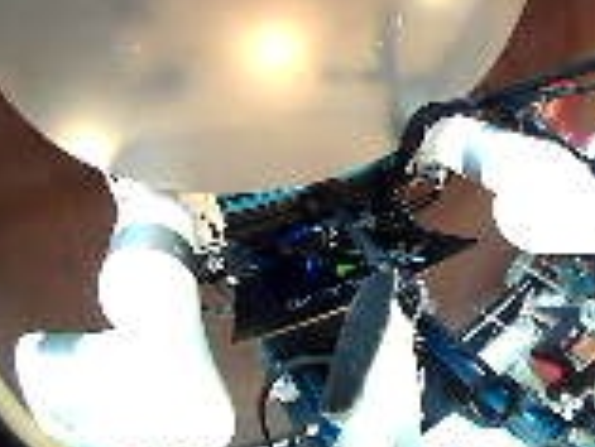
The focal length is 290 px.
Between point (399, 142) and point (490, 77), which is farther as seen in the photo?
point (490, 77)

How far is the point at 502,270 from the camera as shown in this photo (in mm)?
2513

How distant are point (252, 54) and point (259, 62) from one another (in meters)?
0.01

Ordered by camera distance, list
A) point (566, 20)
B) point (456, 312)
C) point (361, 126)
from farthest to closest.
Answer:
point (456, 312)
point (566, 20)
point (361, 126)

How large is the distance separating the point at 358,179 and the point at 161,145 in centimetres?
29.2

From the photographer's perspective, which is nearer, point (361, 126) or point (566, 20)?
point (361, 126)

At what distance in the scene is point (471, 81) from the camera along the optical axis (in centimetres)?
35.0

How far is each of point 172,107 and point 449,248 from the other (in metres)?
0.42

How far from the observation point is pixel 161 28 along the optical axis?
9.31 inches

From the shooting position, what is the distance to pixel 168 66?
0.26 m

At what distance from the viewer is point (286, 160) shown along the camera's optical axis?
350mm

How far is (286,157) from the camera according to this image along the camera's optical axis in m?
0.35

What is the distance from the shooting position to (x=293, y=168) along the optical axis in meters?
0.36

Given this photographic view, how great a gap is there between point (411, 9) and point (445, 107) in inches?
5.54

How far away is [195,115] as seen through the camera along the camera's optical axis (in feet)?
0.96

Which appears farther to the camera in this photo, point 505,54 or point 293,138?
point 505,54

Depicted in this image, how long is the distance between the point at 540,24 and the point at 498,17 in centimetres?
161.2

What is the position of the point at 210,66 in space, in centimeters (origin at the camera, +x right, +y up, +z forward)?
(-9.7, 14.4, 26.8)

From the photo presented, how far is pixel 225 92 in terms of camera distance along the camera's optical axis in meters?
0.29

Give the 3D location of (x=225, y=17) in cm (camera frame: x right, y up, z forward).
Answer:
(-8.7, 18.6, 24.2)

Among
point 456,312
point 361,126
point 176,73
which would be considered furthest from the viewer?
point 456,312

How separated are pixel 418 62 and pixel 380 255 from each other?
25.6 cm

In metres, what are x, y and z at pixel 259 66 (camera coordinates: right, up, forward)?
(-0.049, 0.155, 0.278)
